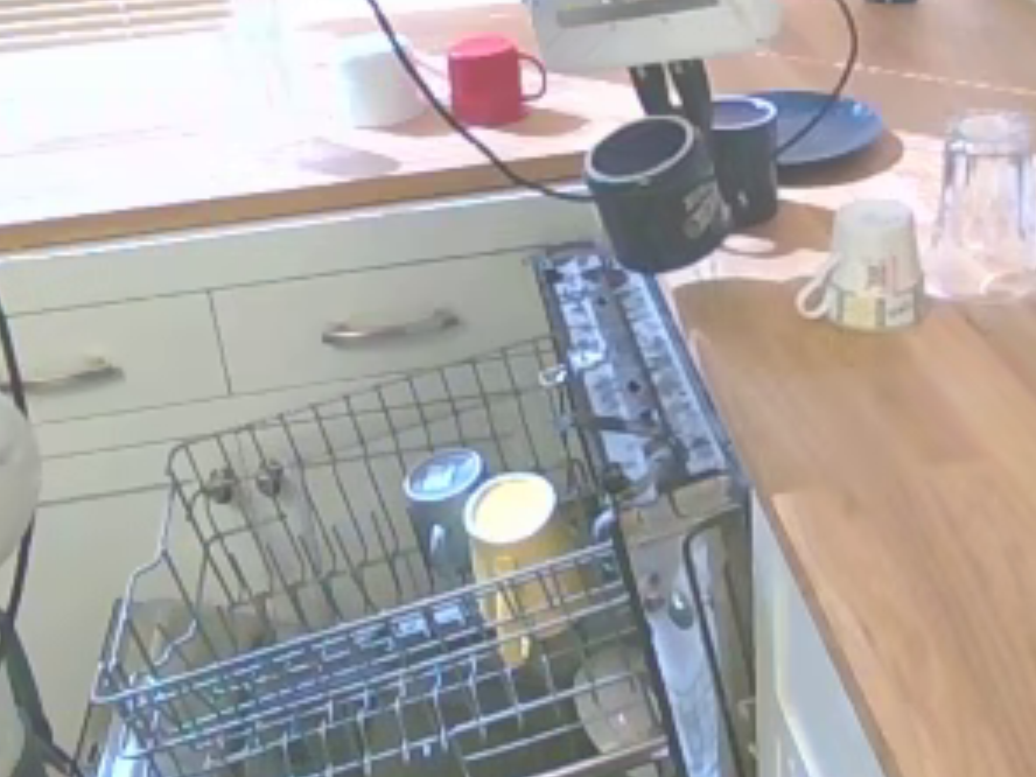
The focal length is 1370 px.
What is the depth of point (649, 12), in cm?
103.1
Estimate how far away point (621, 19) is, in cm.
104.5
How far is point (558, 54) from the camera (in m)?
1.089
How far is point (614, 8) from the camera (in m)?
1.046
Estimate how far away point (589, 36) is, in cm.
106.7
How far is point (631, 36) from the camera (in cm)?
104.9
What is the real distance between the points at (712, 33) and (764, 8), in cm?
4.4
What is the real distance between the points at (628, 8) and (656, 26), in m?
0.026
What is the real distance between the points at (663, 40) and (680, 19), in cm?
2.5
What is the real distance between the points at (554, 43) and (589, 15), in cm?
4.3
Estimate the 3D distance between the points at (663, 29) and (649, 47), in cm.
2.1
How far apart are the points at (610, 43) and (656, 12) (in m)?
0.053
